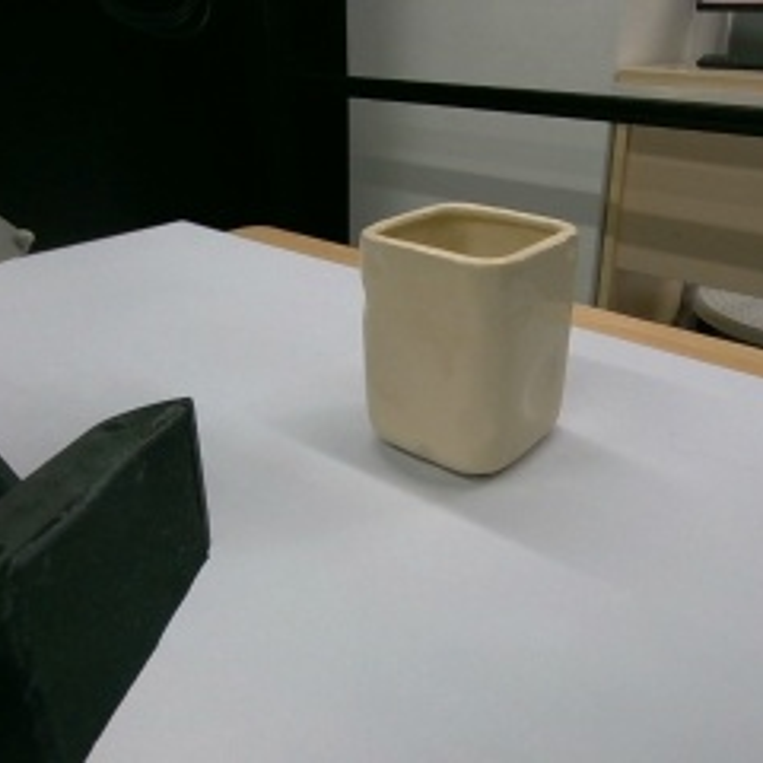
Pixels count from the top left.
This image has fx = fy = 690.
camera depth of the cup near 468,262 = 26.9 centimetres.
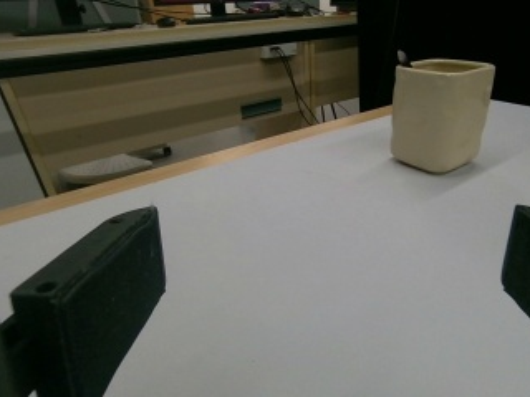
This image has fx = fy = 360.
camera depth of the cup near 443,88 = 34.6 centimetres.
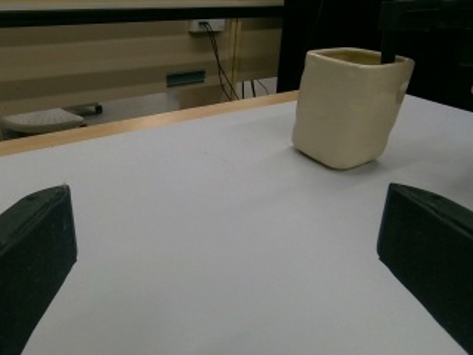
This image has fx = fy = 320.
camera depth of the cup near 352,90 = 28.9 centimetres.
